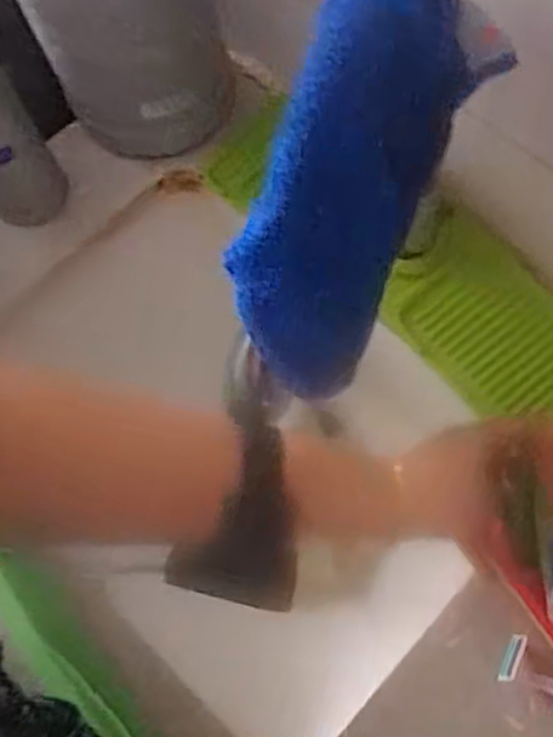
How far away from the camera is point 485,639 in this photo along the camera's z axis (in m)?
0.534

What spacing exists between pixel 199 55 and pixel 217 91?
0.097 feet

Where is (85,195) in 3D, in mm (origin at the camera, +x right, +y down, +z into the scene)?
(-161, -149, 742)

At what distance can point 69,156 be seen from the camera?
73.8 centimetres

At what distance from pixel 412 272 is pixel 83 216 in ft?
0.999

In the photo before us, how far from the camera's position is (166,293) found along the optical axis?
3.403 ft

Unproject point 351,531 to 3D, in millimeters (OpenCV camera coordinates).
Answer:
(43, 91, 419)

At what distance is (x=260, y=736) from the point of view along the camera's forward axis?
0.523 meters

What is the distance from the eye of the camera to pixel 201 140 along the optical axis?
2.293ft

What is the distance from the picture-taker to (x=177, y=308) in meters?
1.039

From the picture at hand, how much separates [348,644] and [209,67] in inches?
18.25

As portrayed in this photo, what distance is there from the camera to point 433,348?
0.619 meters

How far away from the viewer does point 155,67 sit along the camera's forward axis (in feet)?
2.108

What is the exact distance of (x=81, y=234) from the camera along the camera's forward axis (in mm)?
744

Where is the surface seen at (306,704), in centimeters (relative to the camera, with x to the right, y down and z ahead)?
(2.3, 23.4, 52.4)

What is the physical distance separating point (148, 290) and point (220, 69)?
16.36 inches
